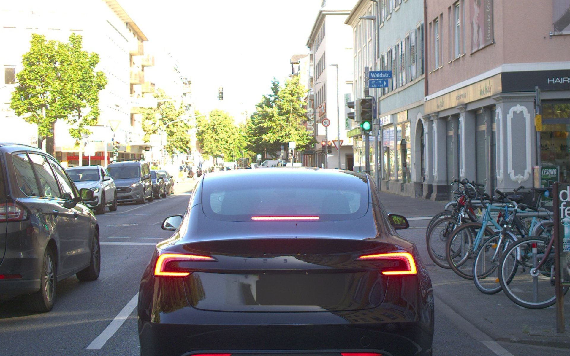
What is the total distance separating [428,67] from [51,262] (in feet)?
110

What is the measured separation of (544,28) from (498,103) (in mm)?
2952

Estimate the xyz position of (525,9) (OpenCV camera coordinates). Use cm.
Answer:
(646, -436, 2710)

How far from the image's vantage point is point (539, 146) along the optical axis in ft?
88.5

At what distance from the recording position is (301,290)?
570 centimetres

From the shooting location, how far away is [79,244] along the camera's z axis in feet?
36.8

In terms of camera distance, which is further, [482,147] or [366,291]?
[482,147]

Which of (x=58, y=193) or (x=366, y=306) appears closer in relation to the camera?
(x=366, y=306)

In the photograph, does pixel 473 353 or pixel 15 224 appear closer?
pixel 473 353

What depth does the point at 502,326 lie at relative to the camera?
364 inches

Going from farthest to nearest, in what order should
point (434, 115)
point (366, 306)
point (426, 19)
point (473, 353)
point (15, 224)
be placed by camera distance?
point (426, 19) > point (434, 115) > point (15, 224) > point (473, 353) > point (366, 306)

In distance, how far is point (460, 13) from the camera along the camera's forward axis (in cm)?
3495

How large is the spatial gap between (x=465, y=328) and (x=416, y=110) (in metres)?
36.0

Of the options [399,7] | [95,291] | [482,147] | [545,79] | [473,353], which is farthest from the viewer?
[399,7]

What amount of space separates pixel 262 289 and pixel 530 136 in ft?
73.2

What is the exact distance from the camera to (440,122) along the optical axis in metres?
39.0

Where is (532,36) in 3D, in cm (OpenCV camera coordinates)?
(663, -366, 2706)

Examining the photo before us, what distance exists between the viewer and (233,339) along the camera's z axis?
570cm

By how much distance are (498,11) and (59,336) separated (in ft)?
72.9

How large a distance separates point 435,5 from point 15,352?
108 ft

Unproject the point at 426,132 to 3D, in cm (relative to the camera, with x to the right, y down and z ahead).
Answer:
(603, -175, 4276)

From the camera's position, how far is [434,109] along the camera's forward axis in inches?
1557

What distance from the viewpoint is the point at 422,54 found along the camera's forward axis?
42430 mm
